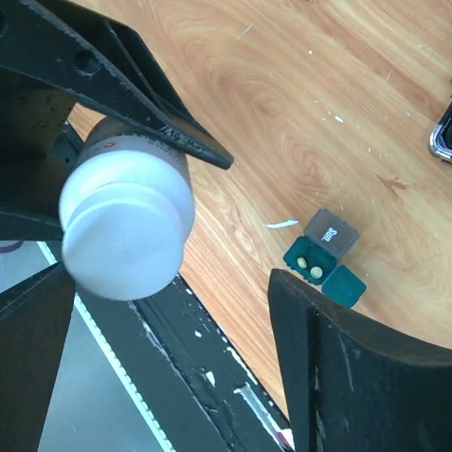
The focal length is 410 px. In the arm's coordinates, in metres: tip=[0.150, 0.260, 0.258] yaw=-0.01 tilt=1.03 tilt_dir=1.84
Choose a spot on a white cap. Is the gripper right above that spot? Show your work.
White cap: pixel (123, 237)
Spot straight below the gripper: (169, 274)
Gap right in the image ≈ -0.002 m
Gap up in the image ≈ 0.012 m
Image right, in the arm's axes = (cos(yaw), sin(yaw)) = (cos(-0.01), sin(-0.01)) = (1.000, -0.010)
Image up, in the arm's axes = (-sin(yaw), cos(yaw)) = (0.010, 1.000)
Move = gap right * image right + gap up * image up = -0.002 * (1.000, -0.010) + 0.012 * (0.010, 1.000) = (-0.002, 0.012) m
Goal = tip + move = (0.150, 0.260) + (-0.002, 0.012) = (0.148, 0.272) m
Length of the move = sqrt((-0.002)^2 + 0.012^2) = 0.012 m
Lined up (within 0.02 m)? 0.012 < 0.02, so yes
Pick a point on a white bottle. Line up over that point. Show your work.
White bottle: pixel (126, 203)
Spot straight below the gripper: (169, 274)
Gap right in the image ≈ 0.003 m
Gap up in the image ≈ 0.022 m
Image right, in the arm's axes = (cos(yaw), sin(yaw)) = (cos(-0.01), sin(-0.01)) = (1.000, -0.010)
Image up, in the arm's axes = (-sin(yaw), cos(yaw)) = (0.010, 1.000)
Move = gap right * image right + gap up * image up = 0.003 * (1.000, -0.010) + 0.022 * (0.010, 1.000) = (0.003, 0.022) m
Goal = tip + move = (0.150, 0.260) + (0.003, 0.022) = (0.153, 0.282) m
Length of the move = sqrt(0.003^2 + 0.022^2) = 0.022 m
Lined up already (within 0.02 m)? 0.022 >= 0.02, so no
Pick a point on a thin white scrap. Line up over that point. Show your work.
Thin white scrap: pixel (288, 223)
Spot straight below the gripper: (169, 274)
Gap right in the image ≈ -0.004 m
Gap up in the image ≈ 0.039 m
Image right, in the arm's axes = (cos(yaw), sin(yaw)) = (cos(-0.01), sin(-0.01)) = (1.000, -0.010)
Image up, in the arm's axes = (-sin(yaw), cos(yaw)) = (0.010, 1.000)
Move = gap right * image right + gap up * image up = -0.004 * (1.000, -0.010) + 0.039 * (0.010, 1.000) = (-0.004, 0.039) m
Goal = tip + move = (0.150, 0.260) + (-0.004, 0.039) = (0.146, 0.299) m
Length of the move = sqrt((-0.004)^2 + 0.039^2) = 0.039 m
Lined up already (within 0.02 m)? 0.039 >= 0.02, so no
